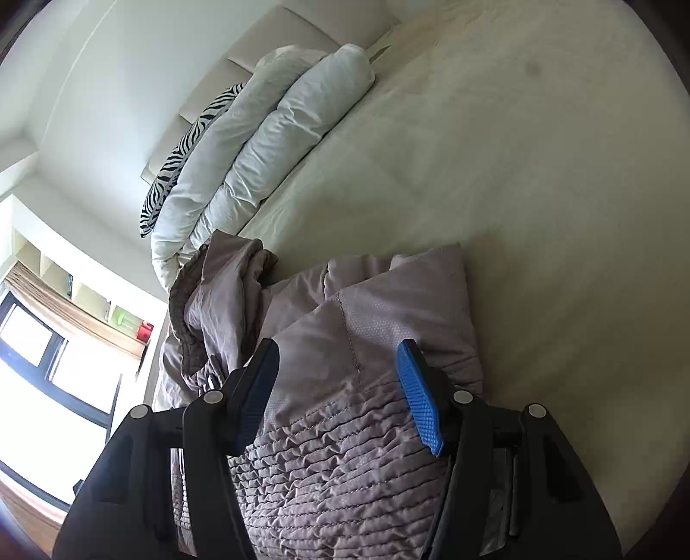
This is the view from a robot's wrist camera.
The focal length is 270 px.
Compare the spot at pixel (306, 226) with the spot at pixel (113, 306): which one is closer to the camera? the spot at pixel (306, 226)
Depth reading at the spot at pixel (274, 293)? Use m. approx. 0.246 meters
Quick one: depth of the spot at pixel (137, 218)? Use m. approx. 1.566 meters
